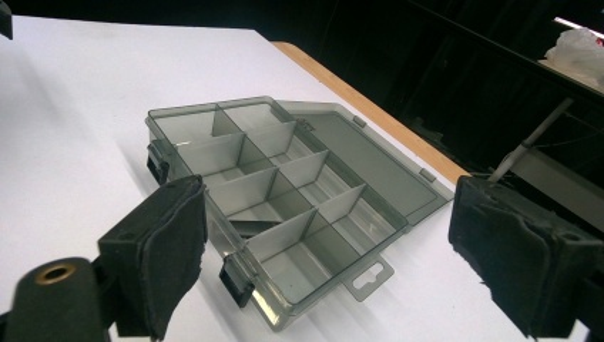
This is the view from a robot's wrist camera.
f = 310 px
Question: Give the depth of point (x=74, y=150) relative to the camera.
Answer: The camera is 10.1 inches from point (x=74, y=150).

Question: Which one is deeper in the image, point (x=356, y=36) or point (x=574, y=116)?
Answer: Point (x=356, y=36).

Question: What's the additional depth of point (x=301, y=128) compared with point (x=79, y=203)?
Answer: Around 3.6 inches, I think.

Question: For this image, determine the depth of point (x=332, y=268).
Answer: 9.3 inches or so.

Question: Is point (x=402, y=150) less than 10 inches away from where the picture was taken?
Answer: no

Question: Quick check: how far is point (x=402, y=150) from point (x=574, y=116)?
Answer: About 51.0 inches apart.

